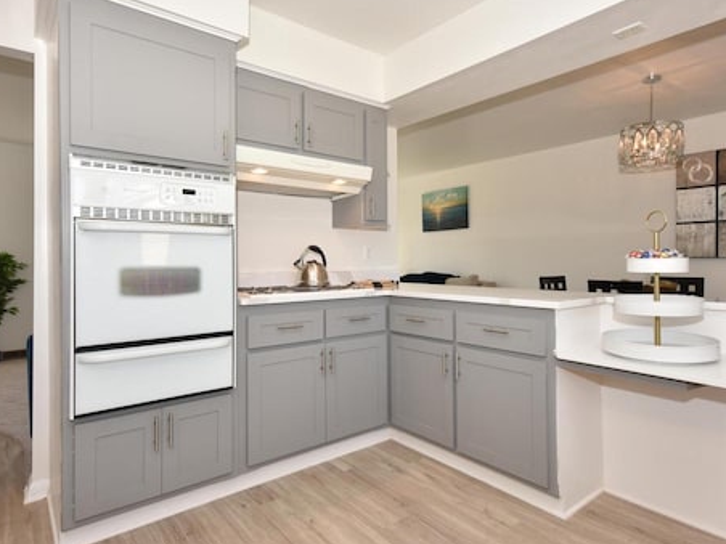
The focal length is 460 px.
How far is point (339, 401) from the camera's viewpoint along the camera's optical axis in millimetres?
2778

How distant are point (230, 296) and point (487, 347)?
1.32 meters

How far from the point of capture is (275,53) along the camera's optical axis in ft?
9.05

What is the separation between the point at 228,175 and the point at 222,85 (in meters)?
0.45

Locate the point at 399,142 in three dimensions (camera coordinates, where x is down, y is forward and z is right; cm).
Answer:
(-161, 565, 46)

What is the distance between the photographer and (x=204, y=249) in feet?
7.42

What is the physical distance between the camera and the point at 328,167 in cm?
283

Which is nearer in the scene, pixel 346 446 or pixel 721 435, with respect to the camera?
pixel 721 435

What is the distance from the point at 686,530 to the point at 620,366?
83cm

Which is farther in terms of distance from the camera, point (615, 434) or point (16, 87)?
point (16, 87)

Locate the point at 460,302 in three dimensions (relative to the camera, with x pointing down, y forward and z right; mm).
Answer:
(163, 2495, 532)

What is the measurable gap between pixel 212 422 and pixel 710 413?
2.24 meters

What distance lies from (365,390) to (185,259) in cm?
133

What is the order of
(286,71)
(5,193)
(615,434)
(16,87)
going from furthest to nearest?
(5,193), (16,87), (286,71), (615,434)

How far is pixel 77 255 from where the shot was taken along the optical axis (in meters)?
1.96

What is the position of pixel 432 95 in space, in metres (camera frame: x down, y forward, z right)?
(-1.18, 3.03, 0.47)

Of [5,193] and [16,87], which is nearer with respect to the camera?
[16,87]

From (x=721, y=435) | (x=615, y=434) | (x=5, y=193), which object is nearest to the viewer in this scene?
(x=721, y=435)

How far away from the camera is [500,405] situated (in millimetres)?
2326

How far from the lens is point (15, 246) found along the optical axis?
6.19 meters

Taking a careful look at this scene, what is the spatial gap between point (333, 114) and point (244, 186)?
737mm

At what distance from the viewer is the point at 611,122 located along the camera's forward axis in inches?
180

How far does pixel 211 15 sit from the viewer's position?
88.7 inches
